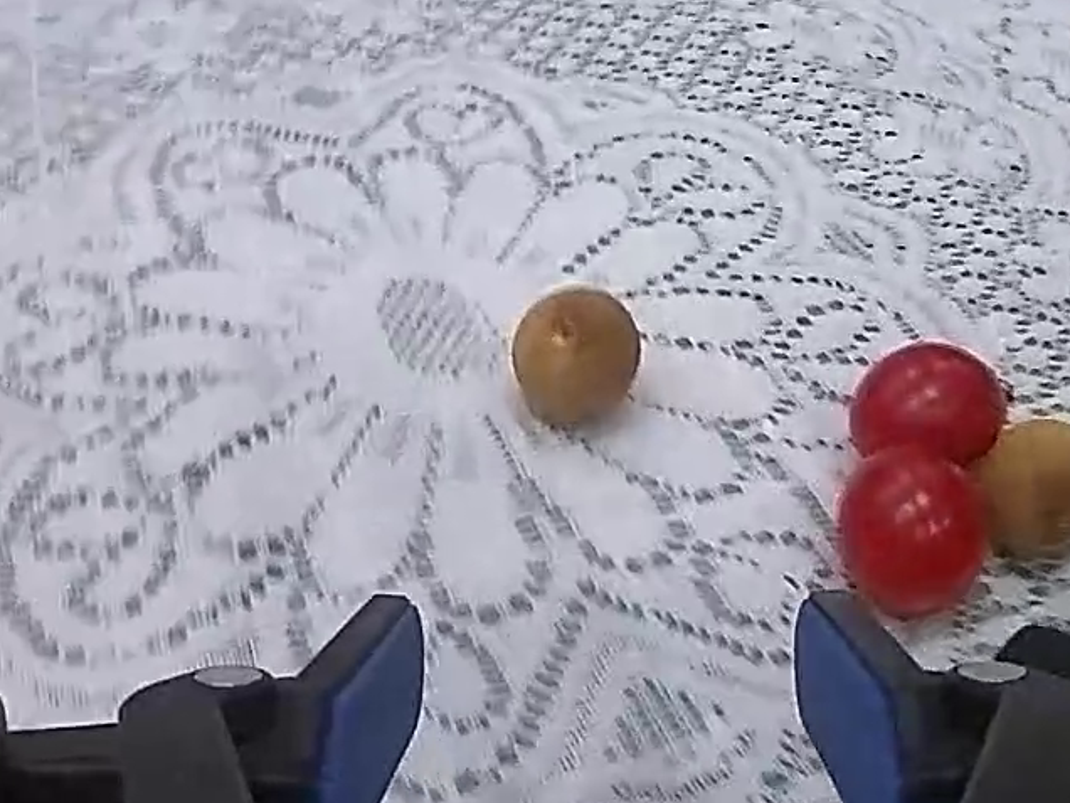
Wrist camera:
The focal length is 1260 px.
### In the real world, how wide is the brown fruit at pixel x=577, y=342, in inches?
Approximately 1.0 inches

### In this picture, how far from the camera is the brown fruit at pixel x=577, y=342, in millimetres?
Approximately 254 millimetres

